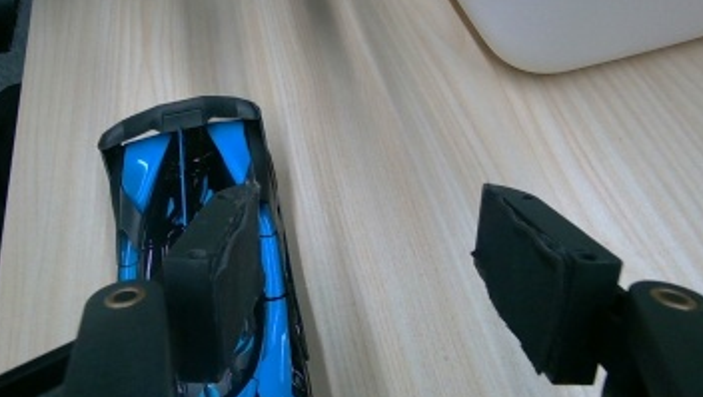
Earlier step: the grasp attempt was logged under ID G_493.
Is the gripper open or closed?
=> Open
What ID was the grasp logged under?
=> G_493
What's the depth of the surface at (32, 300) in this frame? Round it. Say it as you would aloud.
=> Eighteen centimetres.
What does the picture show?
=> A two-fingered black gripper is over a light wood-grain table with a blue and black toy car on the left and part of a white object at the top right.
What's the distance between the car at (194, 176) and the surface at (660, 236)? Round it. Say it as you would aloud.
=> Twenty centimetres.
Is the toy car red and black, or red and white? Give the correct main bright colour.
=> Blue
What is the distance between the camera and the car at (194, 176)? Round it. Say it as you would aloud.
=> Seventeen centimetres.
